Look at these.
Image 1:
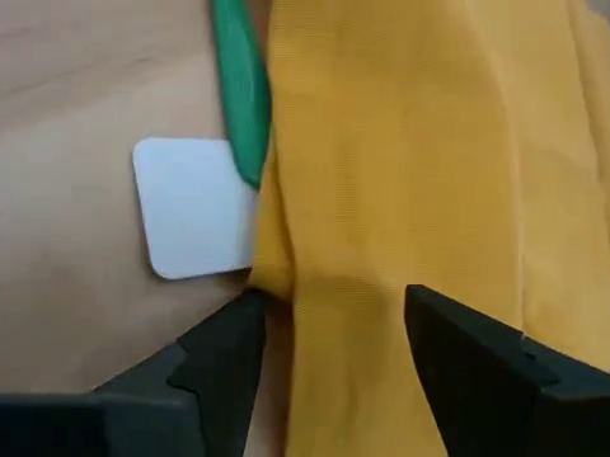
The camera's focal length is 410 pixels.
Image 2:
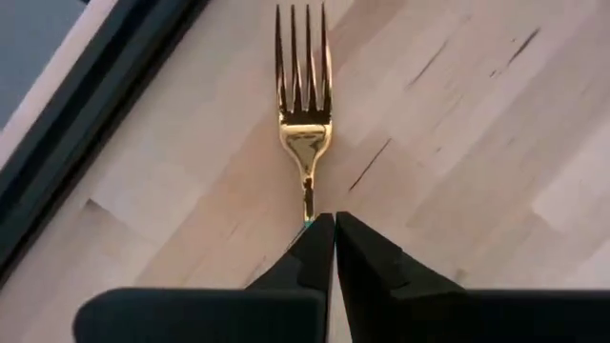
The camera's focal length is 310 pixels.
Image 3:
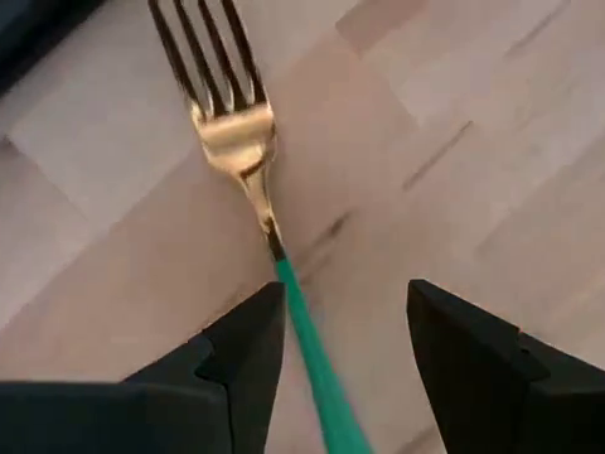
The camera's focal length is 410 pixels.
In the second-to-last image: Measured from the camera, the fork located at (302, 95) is 145 millimetres away.
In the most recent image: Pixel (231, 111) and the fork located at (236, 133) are 7 millimetres apart.
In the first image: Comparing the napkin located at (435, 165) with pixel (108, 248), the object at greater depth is the napkin located at (435, 165).
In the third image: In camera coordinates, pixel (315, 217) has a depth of 138 millimetres.
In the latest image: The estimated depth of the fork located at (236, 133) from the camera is 133 millimetres.
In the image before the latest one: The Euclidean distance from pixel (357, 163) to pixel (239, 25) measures 85 millimetres.
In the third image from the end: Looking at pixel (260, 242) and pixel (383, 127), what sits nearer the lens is pixel (260, 242).
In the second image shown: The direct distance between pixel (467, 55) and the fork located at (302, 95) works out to 80 millimetres.
